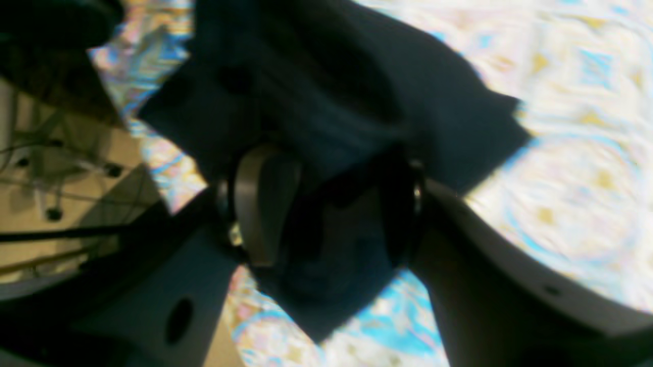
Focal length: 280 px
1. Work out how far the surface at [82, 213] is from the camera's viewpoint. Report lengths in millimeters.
1075 mm.
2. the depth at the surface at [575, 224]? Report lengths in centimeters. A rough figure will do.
19 cm.
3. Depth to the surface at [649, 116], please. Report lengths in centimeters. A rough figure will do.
18 cm.
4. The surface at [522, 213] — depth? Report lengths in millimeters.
197 mm.
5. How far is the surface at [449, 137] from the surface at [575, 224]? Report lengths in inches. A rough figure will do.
4 in.
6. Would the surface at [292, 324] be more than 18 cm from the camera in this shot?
Yes.
